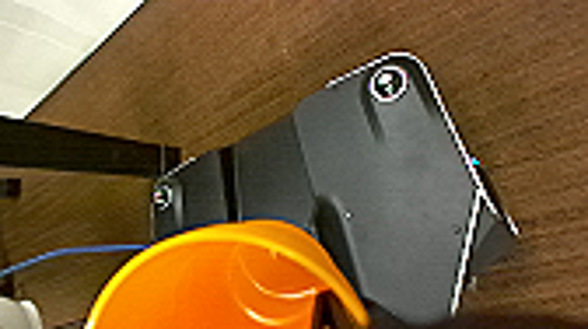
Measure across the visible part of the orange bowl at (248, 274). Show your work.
True span ≈ 8.4 cm
Opposite edges: (117, 274), (341, 274)
Apparent span = 341 − 117 = 224 px
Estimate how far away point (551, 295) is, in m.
0.54
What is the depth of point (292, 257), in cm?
10.9
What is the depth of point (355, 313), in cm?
10.0
